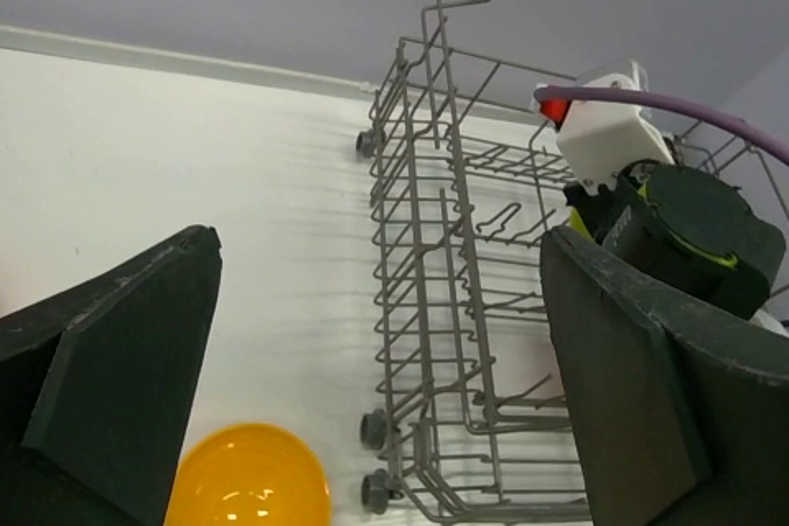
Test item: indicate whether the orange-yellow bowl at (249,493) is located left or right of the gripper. left
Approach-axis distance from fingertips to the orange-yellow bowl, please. ~3.7 centimetres
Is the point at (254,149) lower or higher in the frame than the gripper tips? higher
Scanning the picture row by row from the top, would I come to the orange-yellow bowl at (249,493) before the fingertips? no
